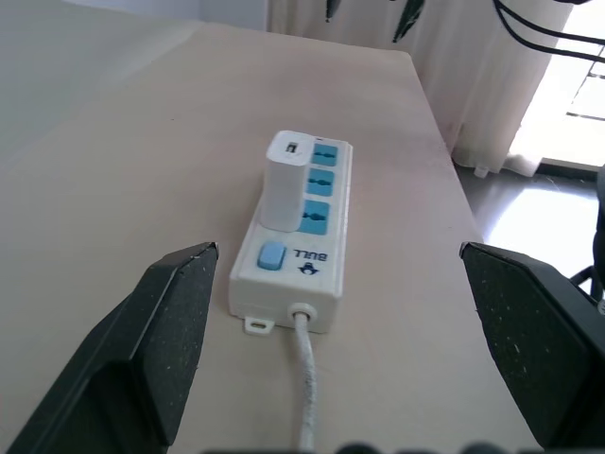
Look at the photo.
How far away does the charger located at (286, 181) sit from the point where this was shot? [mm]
201 mm
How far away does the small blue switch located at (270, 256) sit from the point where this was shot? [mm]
202 mm
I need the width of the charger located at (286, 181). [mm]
23 mm
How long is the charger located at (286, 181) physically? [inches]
2.3 in
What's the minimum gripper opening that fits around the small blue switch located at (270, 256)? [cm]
1.4 cm
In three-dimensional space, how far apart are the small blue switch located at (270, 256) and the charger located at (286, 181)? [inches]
1.6 in
